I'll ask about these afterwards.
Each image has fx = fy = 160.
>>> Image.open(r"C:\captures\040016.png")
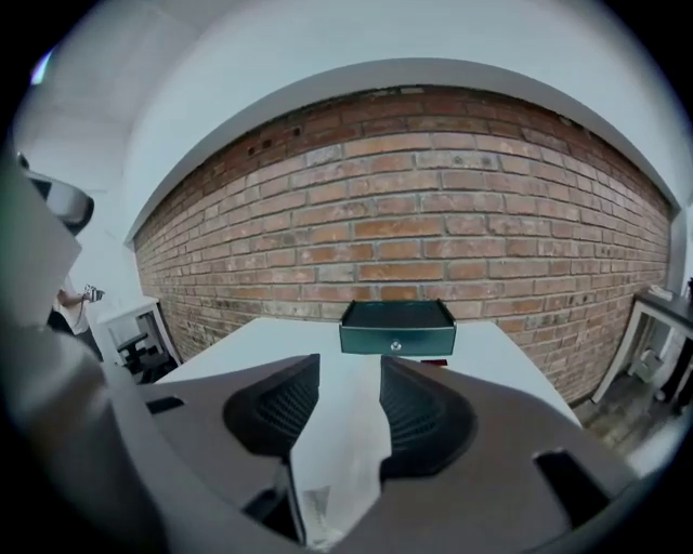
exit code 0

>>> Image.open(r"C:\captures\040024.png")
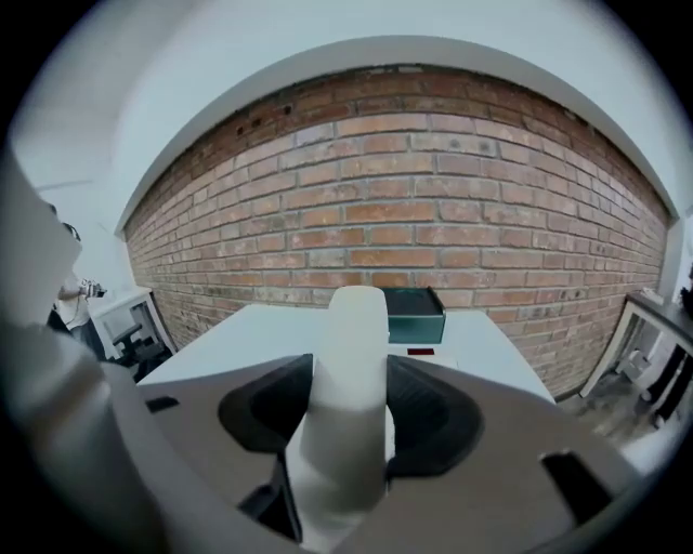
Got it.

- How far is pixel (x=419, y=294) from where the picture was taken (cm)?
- About 40.1cm.
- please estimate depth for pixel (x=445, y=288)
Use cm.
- It's roughly 42.1cm from the lens.
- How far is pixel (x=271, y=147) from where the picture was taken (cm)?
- I'd say 39.6cm.
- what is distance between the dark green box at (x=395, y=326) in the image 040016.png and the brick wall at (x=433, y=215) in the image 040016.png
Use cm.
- About 29.3cm.
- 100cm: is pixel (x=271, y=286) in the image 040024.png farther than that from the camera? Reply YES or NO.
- NO.
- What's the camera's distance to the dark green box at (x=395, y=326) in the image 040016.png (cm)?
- It's 33.2cm away.
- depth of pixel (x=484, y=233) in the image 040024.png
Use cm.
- It's 35.6cm away.
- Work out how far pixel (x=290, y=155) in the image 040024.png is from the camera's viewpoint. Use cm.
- It's about 39.5cm away.
